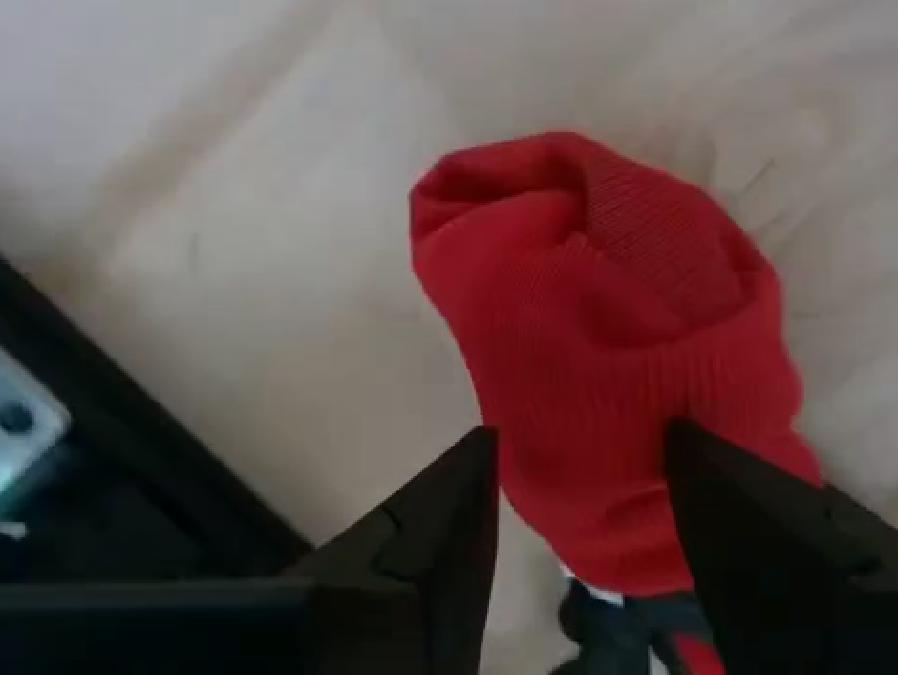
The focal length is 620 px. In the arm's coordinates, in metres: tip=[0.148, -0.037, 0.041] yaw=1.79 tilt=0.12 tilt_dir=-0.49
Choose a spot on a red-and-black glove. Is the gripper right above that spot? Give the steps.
Red-and-black glove: at (610, 350)
Going straight down, the gripper lands at: (576, 445)
Error right in the picture ≈ 0.005 m
Error up in the picture ≈ 0.016 m
Picture right, in the arm's axes = (cos(yaw), sin(yaw)) = (cos(1.79), sin(1.79)) = (-0.217, 0.976)
Picture up, in the arm's axes = (-sin(yaw), cos(yaw)) = (-0.976, -0.217)
Move = error right * picture right + error up * picture up = 0.005 * (-0.217, 0.976) + 0.016 * (-0.976, -0.217) = (-0.017, 0.001) m
New position = tip + move = (0.148, -0.037) + (-0.017, 0.001) = (0.131, -0.036) m
Distance to move = sqrt((-0.017)^2 + 0.001^2) = 0.017 m
Lined up (within 0.02 m)? 0.017 < 0.02, so yes
